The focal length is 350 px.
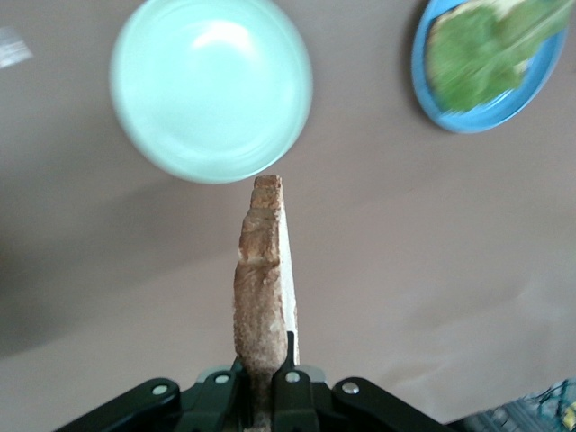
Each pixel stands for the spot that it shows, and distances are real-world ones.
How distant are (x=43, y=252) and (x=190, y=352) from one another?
250 millimetres

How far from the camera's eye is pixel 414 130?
0.461 m

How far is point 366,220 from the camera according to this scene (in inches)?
19.92

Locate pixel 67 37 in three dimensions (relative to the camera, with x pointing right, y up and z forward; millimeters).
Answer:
(-219, 179, 339)

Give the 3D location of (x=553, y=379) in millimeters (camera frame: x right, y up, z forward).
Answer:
(609, -371, 805)

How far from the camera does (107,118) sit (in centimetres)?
37.7

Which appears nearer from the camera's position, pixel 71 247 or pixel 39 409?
pixel 71 247

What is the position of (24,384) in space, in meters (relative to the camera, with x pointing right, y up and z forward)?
(-0.382, -0.237, 0.497)

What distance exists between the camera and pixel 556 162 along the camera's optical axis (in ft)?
1.756

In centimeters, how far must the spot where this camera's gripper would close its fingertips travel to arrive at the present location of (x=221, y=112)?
30.3

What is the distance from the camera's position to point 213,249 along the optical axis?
18.60 inches

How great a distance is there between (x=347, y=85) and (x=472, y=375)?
0.662 meters

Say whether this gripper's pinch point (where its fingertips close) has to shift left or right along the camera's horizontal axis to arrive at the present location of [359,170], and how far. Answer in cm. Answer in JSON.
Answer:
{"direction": "right", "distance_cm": 10.3}

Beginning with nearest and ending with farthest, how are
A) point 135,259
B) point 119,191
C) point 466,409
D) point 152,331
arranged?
point 119,191 < point 135,259 < point 152,331 < point 466,409

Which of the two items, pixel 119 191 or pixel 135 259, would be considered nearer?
pixel 119 191

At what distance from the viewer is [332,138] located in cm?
44.2

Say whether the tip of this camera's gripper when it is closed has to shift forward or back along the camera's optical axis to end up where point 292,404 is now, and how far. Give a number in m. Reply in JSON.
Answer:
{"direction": "back", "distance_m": 0.067}

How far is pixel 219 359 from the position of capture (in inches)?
21.98

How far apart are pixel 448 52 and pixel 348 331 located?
1.441 feet

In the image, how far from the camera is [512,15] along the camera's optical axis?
1.320ft

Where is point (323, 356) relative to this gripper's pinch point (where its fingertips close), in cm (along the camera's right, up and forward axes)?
(6.7, -17.7, 44.3)

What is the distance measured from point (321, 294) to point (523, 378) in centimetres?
57.9

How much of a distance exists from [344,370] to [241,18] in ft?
1.888

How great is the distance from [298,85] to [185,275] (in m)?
0.288

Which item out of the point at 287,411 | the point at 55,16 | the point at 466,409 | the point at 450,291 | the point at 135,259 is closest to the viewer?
the point at 287,411

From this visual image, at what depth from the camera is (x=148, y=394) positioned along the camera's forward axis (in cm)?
10.7

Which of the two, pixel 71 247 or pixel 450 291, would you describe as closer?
pixel 71 247
